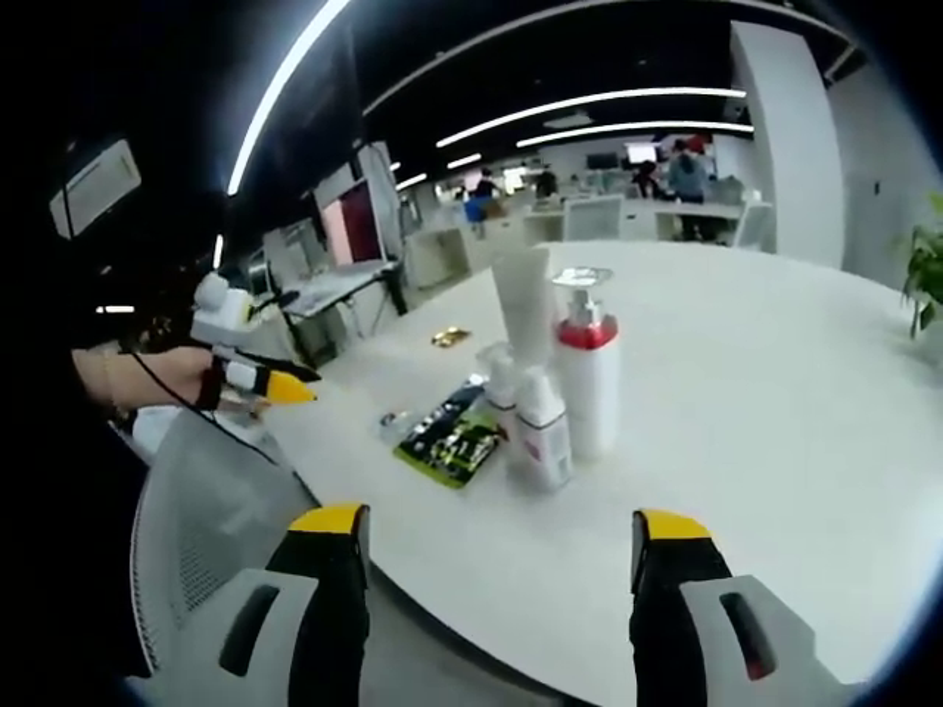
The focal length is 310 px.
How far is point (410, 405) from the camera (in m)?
0.407
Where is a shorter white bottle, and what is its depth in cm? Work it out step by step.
Position in the image: (541, 427)
Edges: (518, 432), (566, 425)
Apparent span = √((566 − 518)² + (432 − 425)²) = 49 px
Actual span ≈ 3.5 cm
Distance = focal length × actual span / apparent span = 310 × 3.5 / 49 = 22.1 cm
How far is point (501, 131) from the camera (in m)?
4.121
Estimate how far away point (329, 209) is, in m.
0.791
